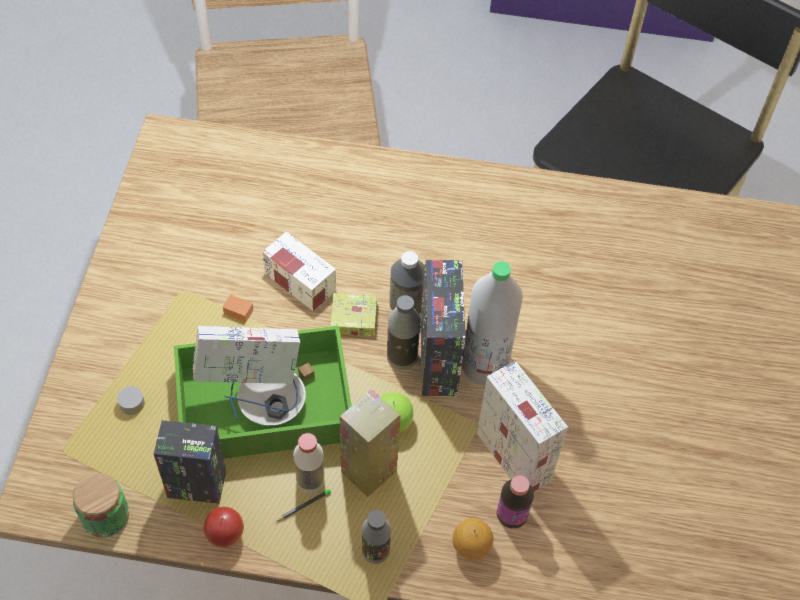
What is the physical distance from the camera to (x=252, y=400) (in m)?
2.145

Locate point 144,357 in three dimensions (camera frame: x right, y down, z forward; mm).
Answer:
(-476, 107, 2199)

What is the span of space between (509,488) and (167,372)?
67.5 cm

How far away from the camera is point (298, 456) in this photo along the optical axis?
1.966 m

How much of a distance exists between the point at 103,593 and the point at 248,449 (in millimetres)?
842

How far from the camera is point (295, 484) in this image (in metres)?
2.064

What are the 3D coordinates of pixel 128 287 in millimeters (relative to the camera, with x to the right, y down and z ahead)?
(-526, -24, 2287)

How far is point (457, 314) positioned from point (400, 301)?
0.106 meters

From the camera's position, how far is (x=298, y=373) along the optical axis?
218.3cm

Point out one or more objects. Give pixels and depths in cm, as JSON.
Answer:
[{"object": "box", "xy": [190, 461], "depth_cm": 191.1}]

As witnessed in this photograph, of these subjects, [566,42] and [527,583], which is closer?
[527,583]

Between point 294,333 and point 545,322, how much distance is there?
1.647ft

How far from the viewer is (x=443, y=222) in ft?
7.868

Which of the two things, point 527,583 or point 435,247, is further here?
point 435,247

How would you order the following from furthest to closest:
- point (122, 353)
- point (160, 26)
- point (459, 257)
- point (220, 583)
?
1. point (160, 26)
2. point (220, 583)
3. point (459, 257)
4. point (122, 353)

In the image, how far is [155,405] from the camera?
7.032 ft

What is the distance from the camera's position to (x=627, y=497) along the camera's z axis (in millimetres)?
2070

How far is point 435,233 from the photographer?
7.815 feet
